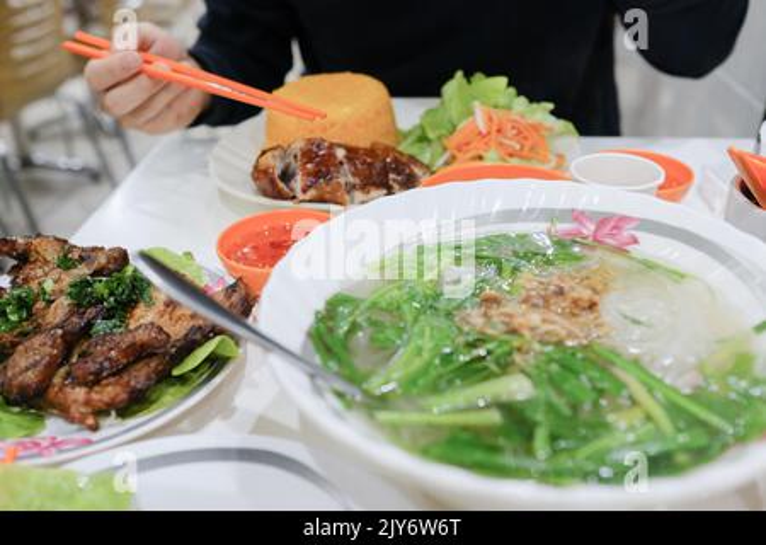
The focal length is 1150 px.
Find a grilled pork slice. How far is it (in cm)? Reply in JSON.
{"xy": [142, 368], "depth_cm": 61.0}
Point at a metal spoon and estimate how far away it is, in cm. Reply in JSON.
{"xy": [235, 322], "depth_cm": 53.4}
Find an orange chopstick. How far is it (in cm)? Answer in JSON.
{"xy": [205, 80], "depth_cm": 83.1}
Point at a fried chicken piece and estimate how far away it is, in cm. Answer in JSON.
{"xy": [334, 172], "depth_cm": 80.5}
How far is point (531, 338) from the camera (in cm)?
56.5
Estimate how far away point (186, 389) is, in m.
0.615
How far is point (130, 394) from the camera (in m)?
0.598
